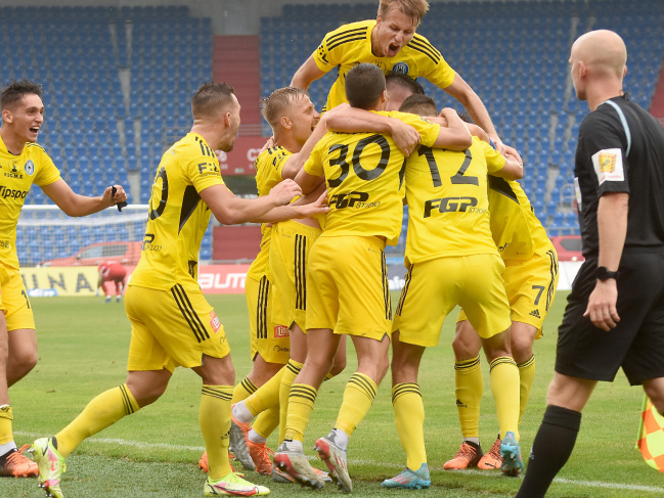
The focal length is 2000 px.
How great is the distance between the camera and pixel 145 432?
15.2m

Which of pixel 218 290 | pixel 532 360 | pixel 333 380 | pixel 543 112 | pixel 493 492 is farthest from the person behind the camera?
pixel 543 112

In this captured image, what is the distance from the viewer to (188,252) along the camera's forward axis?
1101 cm

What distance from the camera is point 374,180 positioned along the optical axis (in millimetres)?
11282

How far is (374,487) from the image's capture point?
11.1 m

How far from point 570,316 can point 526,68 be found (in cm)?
6829

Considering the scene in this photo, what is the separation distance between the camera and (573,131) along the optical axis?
72.2 meters

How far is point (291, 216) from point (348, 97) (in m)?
0.95

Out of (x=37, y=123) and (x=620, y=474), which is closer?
(x=620, y=474)

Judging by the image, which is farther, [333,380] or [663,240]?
[333,380]

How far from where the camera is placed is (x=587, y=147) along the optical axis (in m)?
8.43

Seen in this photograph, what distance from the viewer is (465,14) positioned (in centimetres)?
7777

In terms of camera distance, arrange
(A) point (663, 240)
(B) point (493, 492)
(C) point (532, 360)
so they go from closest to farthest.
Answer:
(A) point (663, 240) → (B) point (493, 492) → (C) point (532, 360)

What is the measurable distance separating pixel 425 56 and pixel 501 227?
4.64ft

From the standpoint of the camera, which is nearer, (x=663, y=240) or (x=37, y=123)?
(x=663, y=240)

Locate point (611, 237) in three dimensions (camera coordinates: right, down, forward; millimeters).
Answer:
(1136, -46, 8138)

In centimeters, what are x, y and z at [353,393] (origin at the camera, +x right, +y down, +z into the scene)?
(12, 79, 1091)

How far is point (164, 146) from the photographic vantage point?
70595 millimetres

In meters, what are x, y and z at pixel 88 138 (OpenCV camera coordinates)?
(-8.78, -3.98, 72.02)

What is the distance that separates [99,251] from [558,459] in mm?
53331

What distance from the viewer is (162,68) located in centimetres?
7559

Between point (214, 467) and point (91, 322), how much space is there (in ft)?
88.8

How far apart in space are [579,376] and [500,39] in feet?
228
